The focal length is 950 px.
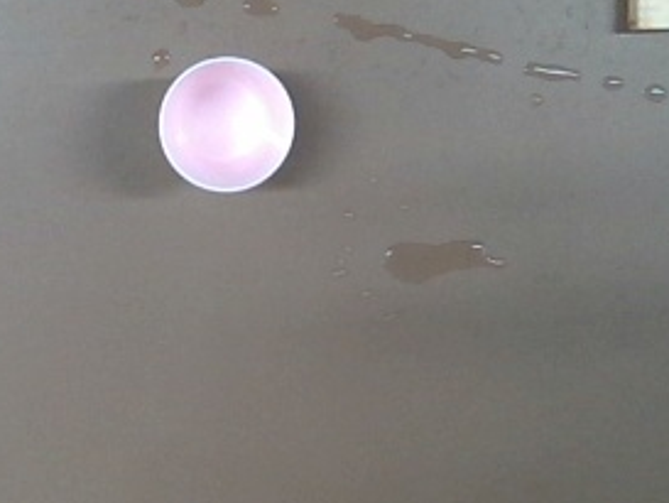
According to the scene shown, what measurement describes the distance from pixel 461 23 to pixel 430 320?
0.198 meters

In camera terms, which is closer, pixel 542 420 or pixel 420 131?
pixel 420 131

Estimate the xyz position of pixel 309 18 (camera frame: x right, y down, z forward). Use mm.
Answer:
(-17, -150, 617)

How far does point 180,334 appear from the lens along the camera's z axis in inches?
25.20

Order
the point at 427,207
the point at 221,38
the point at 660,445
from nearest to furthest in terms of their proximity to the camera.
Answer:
the point at 221,38
the point at 427,207
the point at 660,445

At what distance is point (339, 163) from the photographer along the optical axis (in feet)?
2.089

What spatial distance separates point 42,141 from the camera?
0.603 m

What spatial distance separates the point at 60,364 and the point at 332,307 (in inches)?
7.46

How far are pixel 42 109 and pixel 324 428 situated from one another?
0.951ft

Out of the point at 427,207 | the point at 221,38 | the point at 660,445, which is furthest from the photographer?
the point at 660,445

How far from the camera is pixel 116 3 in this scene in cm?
59.6

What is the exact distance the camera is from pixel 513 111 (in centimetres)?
64.8

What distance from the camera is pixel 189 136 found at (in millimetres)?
597

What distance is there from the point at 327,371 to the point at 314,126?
16.8 centimetres

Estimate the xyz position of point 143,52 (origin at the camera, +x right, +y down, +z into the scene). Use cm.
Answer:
(-12.4, -12.8, 60.4)

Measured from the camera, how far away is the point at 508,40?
2.098 feet

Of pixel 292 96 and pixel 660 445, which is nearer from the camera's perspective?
pixel 292 96

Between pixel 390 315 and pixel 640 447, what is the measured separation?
0.673 feet

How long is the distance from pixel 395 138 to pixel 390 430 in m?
0.202

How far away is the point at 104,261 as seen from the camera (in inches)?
24.53

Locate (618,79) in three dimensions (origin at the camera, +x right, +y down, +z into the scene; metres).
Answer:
(0.183, -0.112, 0.655)

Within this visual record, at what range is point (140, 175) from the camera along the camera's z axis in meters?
0.617
